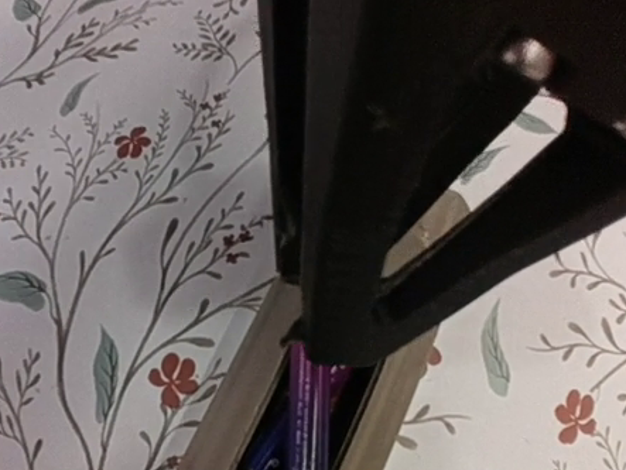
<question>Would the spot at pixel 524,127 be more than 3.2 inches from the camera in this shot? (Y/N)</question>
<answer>Y.</answer>
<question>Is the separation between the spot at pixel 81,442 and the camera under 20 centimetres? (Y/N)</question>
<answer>Y.</answer>
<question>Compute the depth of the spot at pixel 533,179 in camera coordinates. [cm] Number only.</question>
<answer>7.0</answer>
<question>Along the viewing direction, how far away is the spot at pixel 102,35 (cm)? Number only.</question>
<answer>19.2</answer>
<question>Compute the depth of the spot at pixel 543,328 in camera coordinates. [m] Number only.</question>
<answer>0.152</answer>
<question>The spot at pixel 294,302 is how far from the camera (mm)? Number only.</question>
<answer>129</answer>
